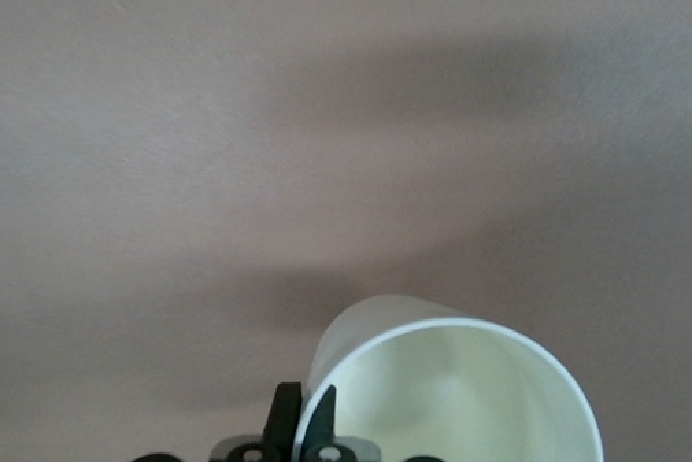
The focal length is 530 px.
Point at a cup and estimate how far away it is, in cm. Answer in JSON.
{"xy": [432, 380], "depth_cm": 21.5}
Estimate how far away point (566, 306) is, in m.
0.248
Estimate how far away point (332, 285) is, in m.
0.245
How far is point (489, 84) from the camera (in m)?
0.226
